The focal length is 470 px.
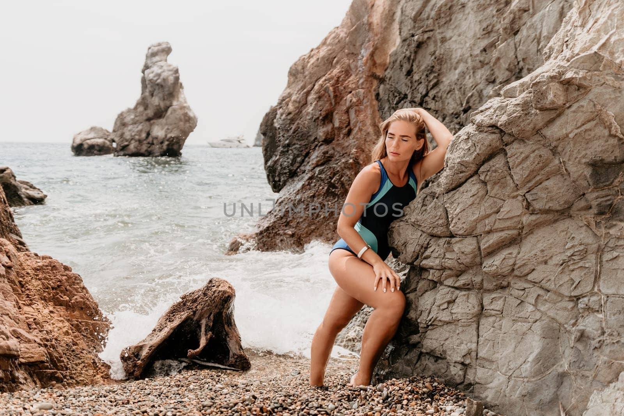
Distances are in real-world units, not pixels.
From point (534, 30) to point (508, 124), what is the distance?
2.99 meters

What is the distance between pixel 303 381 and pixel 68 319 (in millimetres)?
2546

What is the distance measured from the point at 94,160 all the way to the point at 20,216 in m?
24.1

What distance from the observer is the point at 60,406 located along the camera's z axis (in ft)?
10.2

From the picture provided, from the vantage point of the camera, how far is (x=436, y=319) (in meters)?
3.44

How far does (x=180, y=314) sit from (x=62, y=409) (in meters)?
2.00

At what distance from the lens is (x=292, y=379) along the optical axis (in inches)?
171

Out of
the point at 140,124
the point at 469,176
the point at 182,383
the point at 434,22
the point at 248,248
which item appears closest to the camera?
the point at 469,176

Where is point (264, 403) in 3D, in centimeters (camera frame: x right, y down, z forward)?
(-32, 132, 318)

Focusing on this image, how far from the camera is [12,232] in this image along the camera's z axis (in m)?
5.64

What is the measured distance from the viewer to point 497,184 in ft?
10.3

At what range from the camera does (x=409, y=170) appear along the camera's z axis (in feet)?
12.7

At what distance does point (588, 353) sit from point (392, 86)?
6486 mm

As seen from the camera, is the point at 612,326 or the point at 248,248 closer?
the point at 612,326

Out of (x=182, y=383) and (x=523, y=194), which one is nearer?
(x=523, y=194)

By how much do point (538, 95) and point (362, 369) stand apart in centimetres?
228

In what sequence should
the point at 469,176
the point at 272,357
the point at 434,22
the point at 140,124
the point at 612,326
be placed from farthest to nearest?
the point at 140,124, the point at 434,22, the point at 272,357, the point at 469,176, the point at 612,326

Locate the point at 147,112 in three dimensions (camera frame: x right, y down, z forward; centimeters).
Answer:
(-1467, -847, 4178)

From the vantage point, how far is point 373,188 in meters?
3.64

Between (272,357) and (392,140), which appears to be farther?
(272,357)

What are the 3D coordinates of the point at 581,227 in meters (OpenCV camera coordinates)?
(1.65, 0.12, 2.87)

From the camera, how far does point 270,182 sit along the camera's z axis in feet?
35.7

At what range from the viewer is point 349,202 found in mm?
3637
